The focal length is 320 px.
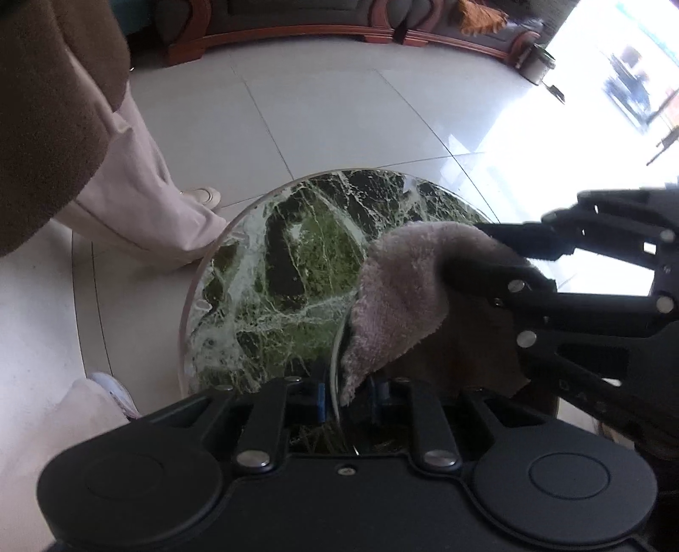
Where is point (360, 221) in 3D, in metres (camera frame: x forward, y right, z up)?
(0.229, 0.009, 0.053)

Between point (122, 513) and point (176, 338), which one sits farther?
point (176, 338)

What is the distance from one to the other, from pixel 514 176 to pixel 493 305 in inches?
46.93

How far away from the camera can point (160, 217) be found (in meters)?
0.427

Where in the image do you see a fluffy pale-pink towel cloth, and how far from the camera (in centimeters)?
[398,297], 13.6 centimeters

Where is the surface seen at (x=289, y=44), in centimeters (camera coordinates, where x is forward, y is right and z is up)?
(109.7, -26.6, 113.5)

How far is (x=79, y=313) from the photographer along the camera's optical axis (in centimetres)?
55.2

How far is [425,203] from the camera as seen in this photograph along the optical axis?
0.823 ft

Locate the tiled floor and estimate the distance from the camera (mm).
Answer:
(318, 119), 931 mm

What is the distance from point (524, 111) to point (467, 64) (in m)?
0.435

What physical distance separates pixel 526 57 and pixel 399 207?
2283 millimetres

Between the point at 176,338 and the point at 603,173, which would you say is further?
the point at 603,173

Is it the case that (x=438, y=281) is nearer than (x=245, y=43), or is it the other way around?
(x=438, y=281)

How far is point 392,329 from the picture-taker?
134 millimetres

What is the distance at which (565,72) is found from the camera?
4.880ft

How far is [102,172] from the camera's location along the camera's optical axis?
11.81 inches

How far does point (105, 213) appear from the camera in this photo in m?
0.339

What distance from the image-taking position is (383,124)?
3.242ft

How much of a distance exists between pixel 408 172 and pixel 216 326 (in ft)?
2.904

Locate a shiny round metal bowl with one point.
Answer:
[340,340]
